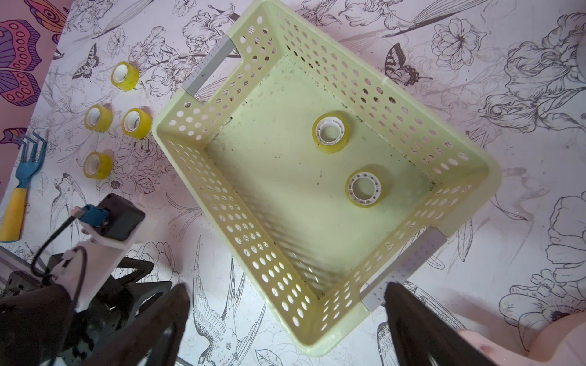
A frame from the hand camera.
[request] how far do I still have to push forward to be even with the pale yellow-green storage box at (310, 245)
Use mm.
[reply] Around 137 mm to go.
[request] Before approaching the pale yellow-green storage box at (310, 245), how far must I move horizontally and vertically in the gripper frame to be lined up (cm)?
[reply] Move the gripper 2.7 cm to the right and 9.8 cm down.
